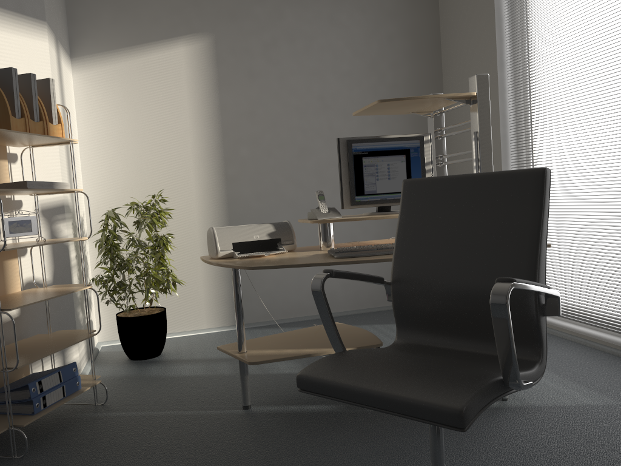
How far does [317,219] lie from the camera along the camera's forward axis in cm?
277

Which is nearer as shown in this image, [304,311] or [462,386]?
[462,386]

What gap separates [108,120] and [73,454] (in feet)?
8.36

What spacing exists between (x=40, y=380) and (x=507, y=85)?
3535 millimetres

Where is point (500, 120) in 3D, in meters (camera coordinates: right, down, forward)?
(1.40, -0.83, 3.95)

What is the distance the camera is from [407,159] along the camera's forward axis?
9.44ft

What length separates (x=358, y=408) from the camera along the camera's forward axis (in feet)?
8.32

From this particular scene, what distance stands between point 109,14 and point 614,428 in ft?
13.3

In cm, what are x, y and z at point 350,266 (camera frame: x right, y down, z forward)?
(34, 28, 455)

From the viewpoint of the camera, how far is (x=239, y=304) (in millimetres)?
2582

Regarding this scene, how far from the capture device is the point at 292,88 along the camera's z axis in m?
4.35

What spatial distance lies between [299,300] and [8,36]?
2713 millimetres

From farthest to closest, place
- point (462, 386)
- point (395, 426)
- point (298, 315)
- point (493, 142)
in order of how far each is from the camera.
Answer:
point (298, 315) > point (493, 142) > point (395, 426) > point (462, 386)

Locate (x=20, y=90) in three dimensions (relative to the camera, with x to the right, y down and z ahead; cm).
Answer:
(-136, -67, 253)

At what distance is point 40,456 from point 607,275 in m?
3.11

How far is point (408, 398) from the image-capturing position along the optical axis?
123cm

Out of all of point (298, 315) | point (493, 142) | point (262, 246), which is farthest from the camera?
point (298, 315)

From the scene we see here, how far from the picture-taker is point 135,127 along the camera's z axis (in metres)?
4.06

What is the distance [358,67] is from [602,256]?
240 cm

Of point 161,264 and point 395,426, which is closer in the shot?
point 395,426

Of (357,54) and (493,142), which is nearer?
(493,142)

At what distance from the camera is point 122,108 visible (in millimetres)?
4036

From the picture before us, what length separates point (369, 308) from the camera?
4604 millimetres
